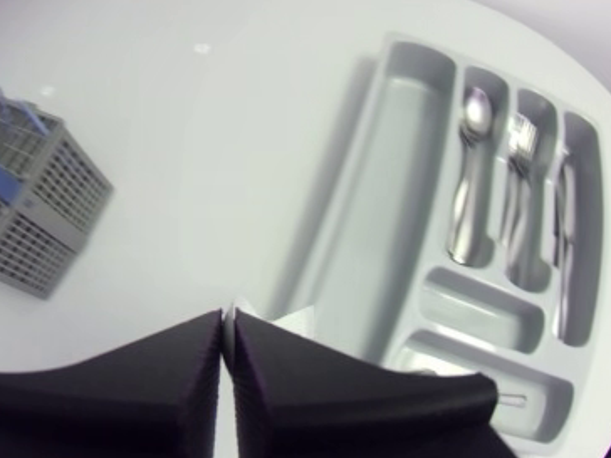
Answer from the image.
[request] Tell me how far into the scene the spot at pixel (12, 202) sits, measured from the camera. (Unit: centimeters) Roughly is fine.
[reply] About 23 centimeters
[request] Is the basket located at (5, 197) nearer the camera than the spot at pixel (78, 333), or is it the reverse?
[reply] The basket located at (5, 197)
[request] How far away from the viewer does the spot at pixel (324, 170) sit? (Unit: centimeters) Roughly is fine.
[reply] About 38 centimeters
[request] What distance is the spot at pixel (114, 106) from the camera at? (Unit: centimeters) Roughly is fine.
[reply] About 41 centimeters
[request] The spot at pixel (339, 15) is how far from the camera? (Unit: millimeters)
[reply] About 472 millimeters
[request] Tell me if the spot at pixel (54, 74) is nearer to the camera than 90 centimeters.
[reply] Yes
